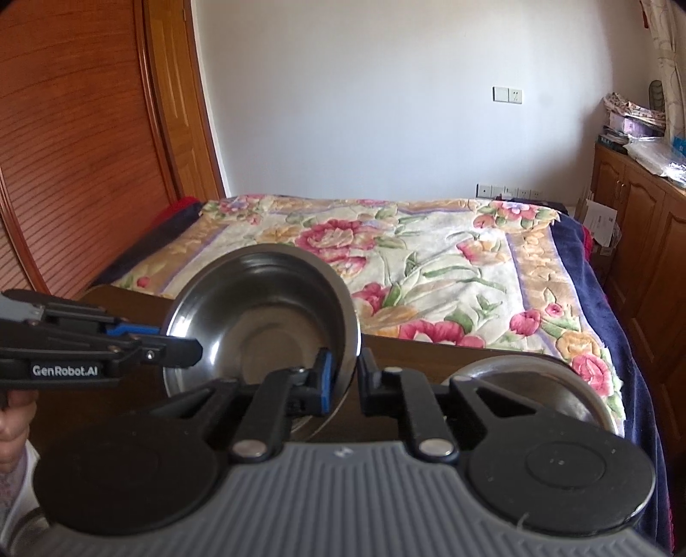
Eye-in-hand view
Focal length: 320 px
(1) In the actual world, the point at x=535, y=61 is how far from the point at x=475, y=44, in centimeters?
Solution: Straight line: 35.8 centimeters.
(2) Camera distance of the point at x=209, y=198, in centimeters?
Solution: I'd estimate 212.1 centimeters.
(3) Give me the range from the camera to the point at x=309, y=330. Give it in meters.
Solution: The point at x=309, y=330 sits about 0.178 meters away.
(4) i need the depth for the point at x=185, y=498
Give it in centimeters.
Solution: I'd estimate 4.1 centimeters.
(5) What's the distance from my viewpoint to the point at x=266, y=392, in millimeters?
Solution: About 84 millimeters.
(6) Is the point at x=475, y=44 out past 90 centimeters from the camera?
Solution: Yes.
